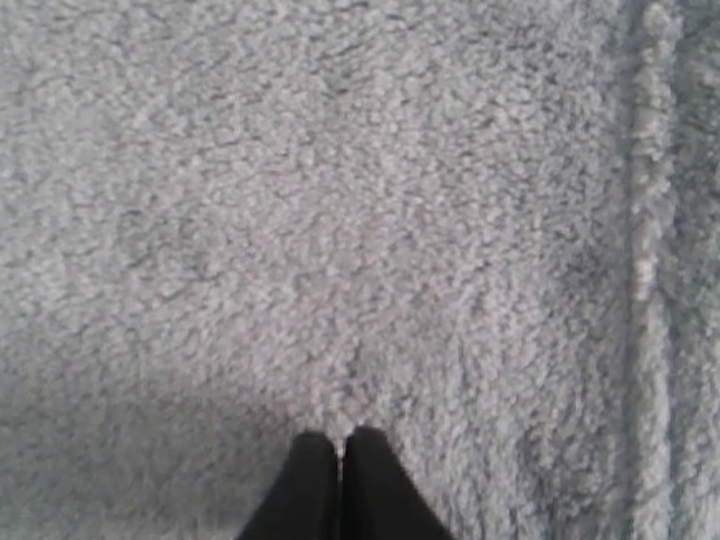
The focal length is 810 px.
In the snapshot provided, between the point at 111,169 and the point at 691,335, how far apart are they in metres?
0.094

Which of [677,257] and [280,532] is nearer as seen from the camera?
[280,532]

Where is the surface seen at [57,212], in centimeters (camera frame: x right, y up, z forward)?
(-4.8, 0.9, 12.9)

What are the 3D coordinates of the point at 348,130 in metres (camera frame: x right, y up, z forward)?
(-0.002, 0.022, 0.127)

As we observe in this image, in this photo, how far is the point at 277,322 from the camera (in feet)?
0.424

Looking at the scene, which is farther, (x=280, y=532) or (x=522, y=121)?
(x=522, y=121)

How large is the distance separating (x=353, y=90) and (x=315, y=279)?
30 millimetres

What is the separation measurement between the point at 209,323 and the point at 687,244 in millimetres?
76

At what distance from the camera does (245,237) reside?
12.9cm

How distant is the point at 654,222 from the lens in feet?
0.421

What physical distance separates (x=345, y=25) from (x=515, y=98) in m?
0.029

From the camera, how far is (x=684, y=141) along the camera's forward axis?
5.01 inches

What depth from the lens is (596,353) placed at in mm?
129

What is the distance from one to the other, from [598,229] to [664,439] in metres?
0.035

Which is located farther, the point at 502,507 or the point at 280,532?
the point at 502,507

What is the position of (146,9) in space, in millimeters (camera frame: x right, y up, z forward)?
(-33, 40, 126)

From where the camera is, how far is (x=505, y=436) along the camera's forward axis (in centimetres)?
13.0

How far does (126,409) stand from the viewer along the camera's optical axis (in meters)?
0.130

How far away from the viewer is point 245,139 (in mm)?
127

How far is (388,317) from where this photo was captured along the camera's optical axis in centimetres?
12.9
